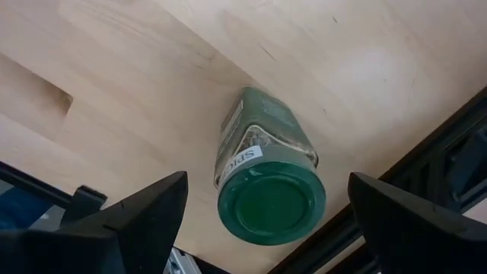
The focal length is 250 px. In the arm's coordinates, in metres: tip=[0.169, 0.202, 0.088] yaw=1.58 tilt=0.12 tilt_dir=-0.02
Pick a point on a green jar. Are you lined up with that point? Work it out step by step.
Green jar: at (266, 171)
Going straight down, the gripper lands at: (269, 181)
Error right in the image ≈ -0.002 m
Error up in the image ≈ 0.012 m
Image right, in the arm's axes = (cos(yaw), sin(yaw)) = (cos(1.58), sin(1.58)) = (-0.009, 1.000)
Image up, in the arm's axes = (-sin(yaw), cos(yaw)) = (-1.000, -0.009)
Move = error right · image right + error up · image up = -0.002 · (-0.009, 1.000) + 0.012 · (-1.000, -0.009) = (-0.012, -0.002) m
Target = tip + move = (0.169, 0.202) + (-0.012, -0.002) = (0.157, 0.200) m
Distance to move = √((-0.012)² + (-0.002)²) = 0.012 m
Lined up (within 0.02 m)? 0.012 < 0.02, so yes
